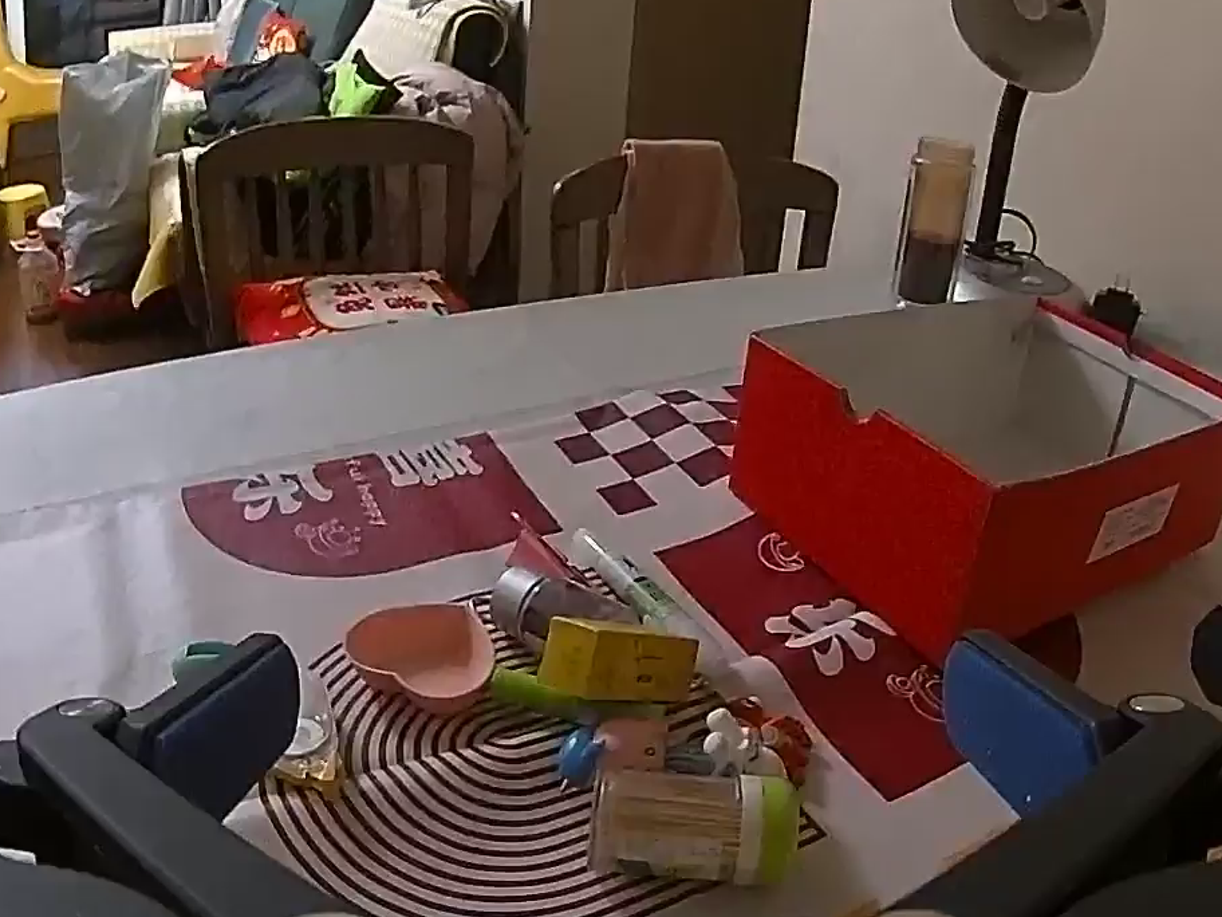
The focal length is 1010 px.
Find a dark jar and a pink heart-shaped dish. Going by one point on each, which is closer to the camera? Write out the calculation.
Dark jar: pixel (937, 221), depth ≈ 92.2 cm
Pink heart-shaped dish: pixel (421, 650), depth ≈ 48.6 cm
Compare the depths: 48.6 < 92.2
Answer: pink heart-shaped dish
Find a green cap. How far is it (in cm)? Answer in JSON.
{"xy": [777, 830], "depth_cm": 35.8}
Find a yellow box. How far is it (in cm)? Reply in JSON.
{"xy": [615, 660], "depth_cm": 42.2}
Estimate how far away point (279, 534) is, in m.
0.572
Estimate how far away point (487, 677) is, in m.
0.449
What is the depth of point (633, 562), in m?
0.577
